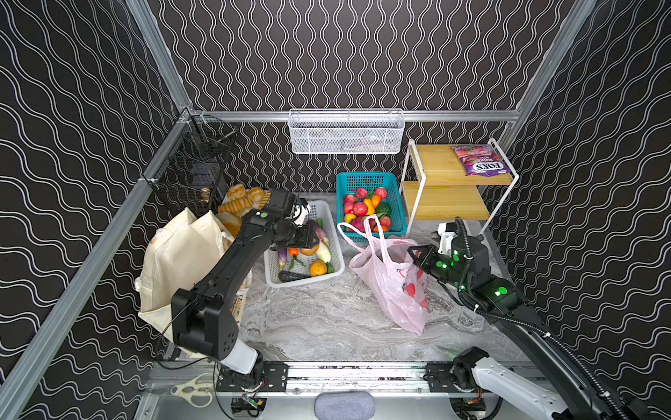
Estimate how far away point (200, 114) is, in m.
0.927
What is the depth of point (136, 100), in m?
0.713
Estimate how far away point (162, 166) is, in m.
0.757
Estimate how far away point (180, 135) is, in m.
0.856
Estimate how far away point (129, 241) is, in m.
0.687
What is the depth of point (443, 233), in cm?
67.1
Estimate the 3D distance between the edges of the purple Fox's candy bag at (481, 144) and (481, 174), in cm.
12.7
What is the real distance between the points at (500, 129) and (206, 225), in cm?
110.9
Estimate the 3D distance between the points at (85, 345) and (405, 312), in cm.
77.8
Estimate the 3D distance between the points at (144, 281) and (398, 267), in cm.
64.6
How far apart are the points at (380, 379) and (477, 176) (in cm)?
68.1
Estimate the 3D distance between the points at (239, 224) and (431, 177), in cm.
75.7
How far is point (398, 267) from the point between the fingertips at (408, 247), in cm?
7.1
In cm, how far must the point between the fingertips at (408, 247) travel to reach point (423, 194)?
19.9
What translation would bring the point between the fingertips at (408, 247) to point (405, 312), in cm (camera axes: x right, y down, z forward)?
0.2, 19.8, 4.3
